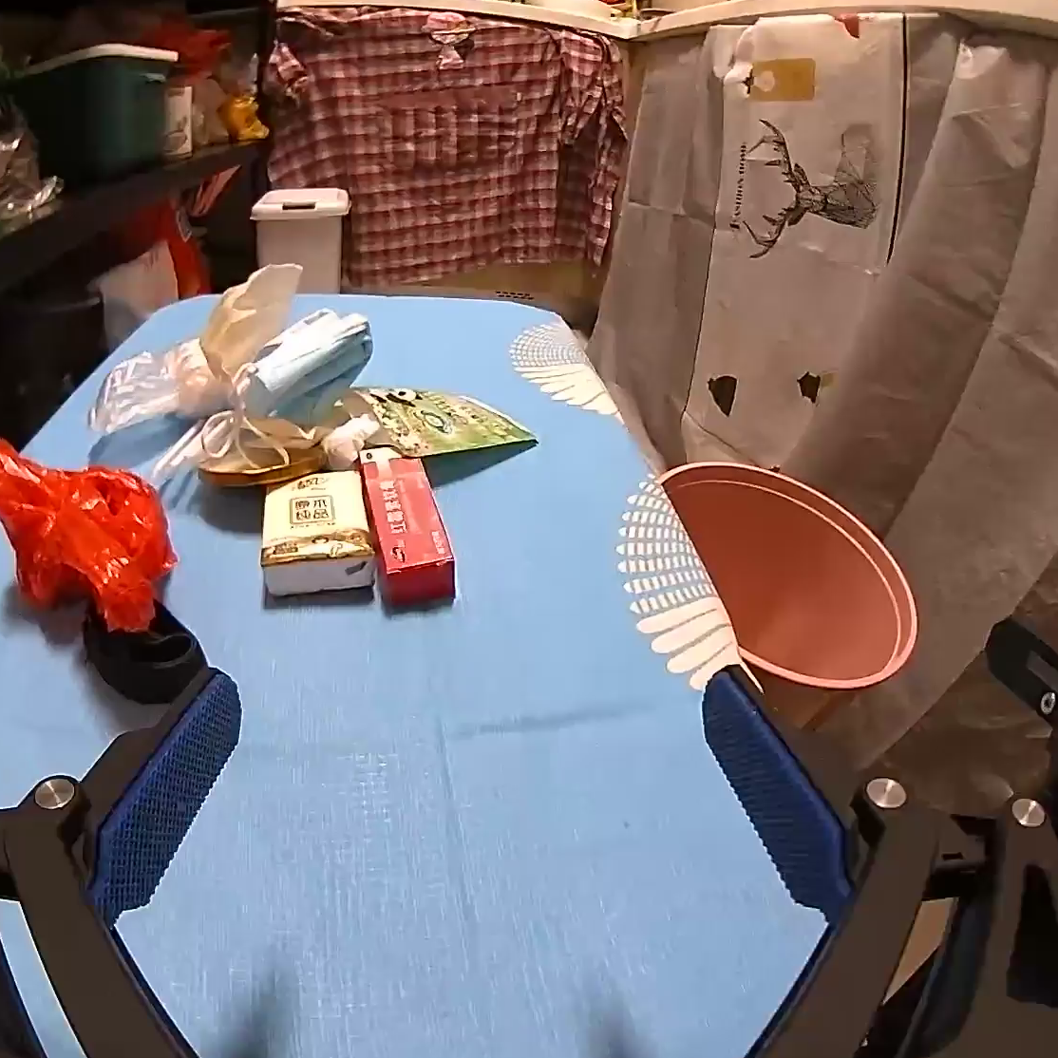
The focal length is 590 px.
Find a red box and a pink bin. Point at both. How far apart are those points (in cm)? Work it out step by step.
Red box: pixel (413, 544), depth ≈ 28.0 cm
Pink bin: pixel (819, 605), depth ≈ 48.0 cm
Offset across the image ≈ 36.3 cm
Depth offset = 48.0 - 28.0 = 20.0 cm
Total distance = √(offset across the image² + depth offset²) = √(36.3² + 20.0²) = 41.4 cm
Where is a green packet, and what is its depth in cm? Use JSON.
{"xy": [428, 425], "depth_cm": 36.9}
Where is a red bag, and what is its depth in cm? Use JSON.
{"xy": [85, 532], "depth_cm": 19.0}
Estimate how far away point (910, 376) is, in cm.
42.3
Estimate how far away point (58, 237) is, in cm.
36.7
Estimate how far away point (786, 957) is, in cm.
14.9
